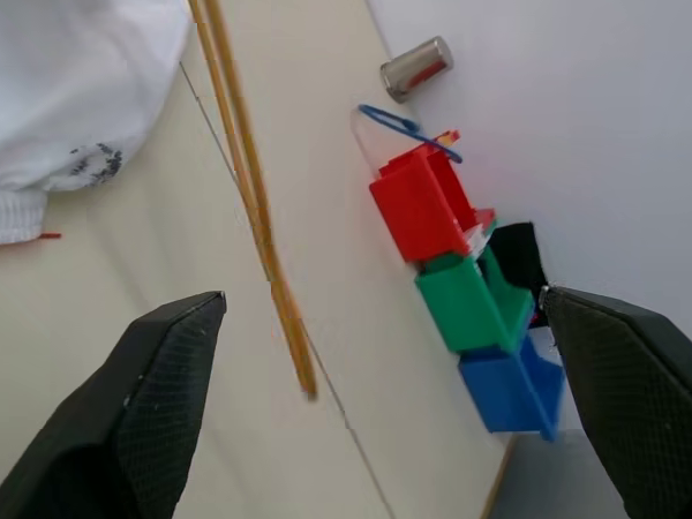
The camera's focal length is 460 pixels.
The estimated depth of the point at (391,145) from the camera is 23.5 in.
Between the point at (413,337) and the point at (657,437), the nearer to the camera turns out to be the point at (657,437).
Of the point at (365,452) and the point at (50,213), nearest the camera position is the point at (50,213).
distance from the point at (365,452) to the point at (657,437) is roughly 13.4 in
